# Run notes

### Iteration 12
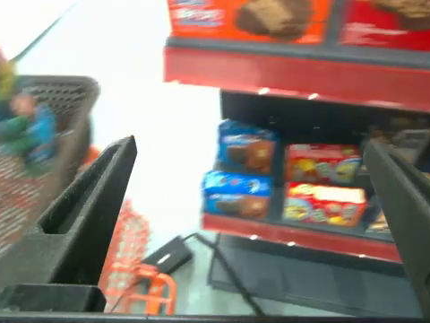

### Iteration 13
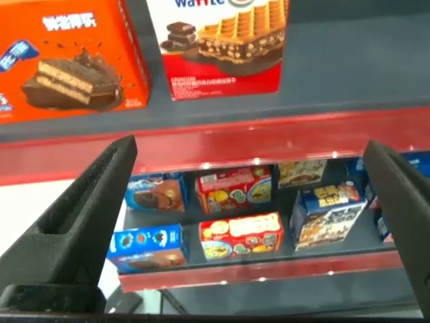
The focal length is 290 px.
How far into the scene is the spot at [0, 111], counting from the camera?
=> 257 millimeters
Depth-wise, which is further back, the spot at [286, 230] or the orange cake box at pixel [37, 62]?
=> the spot at [286, 230]
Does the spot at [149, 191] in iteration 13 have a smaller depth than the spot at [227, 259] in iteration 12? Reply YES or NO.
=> YES
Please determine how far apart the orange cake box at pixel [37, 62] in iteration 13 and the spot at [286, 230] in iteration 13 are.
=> 506 millimeters
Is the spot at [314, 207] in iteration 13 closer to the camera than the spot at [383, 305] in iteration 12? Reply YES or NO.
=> YES
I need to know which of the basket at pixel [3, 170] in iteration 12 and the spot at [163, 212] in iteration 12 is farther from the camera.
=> the spot at [163, 212] in iteration 12
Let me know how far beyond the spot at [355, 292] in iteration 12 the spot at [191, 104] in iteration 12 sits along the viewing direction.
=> 678 millimeters
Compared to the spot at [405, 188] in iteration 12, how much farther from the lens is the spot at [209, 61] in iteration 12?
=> 241 millimeters
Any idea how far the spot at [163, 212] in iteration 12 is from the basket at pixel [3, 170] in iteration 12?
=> 867 millimeters
